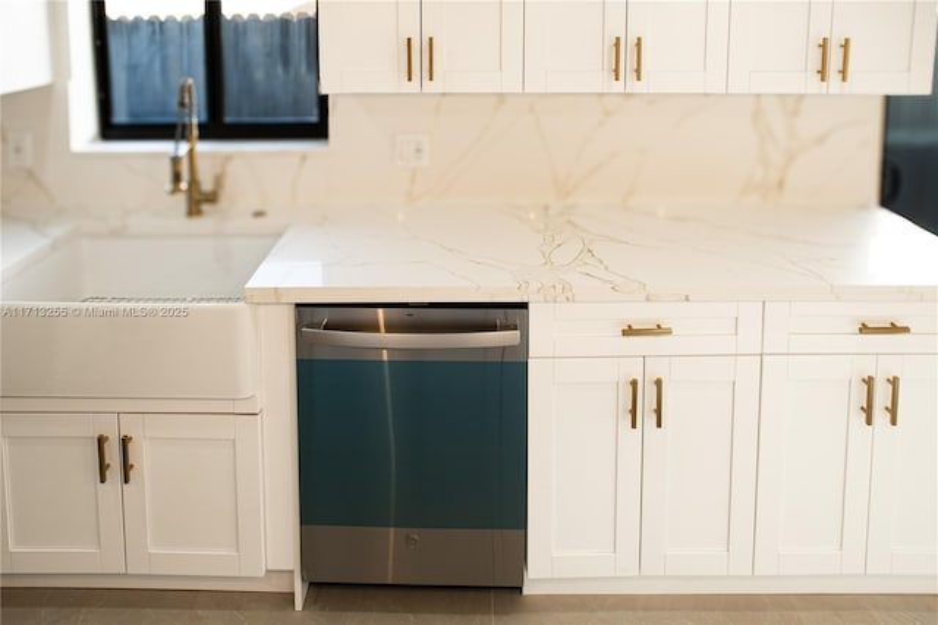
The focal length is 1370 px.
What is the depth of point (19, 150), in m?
3.934
